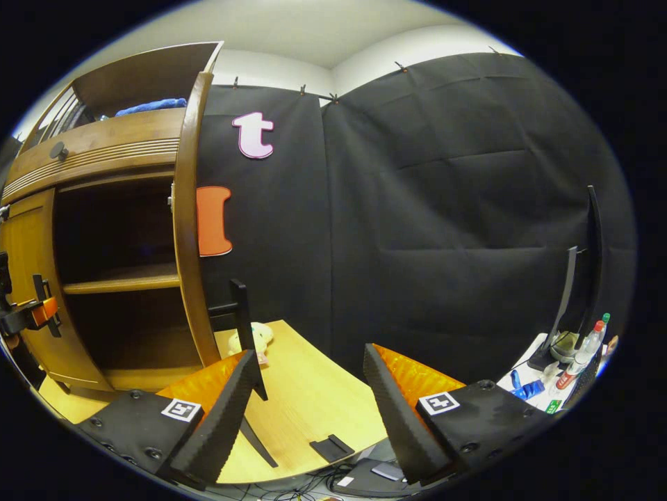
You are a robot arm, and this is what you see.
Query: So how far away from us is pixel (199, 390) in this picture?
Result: 7.4 cm, roughly.
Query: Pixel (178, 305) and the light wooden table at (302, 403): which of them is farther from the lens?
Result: pixel (178, 305)
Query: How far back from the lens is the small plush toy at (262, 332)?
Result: 77.6 cm from the camera.
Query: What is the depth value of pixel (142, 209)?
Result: Pixel (142, 209) sits about 58.5 cm away.
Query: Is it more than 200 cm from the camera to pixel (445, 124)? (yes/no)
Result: No.
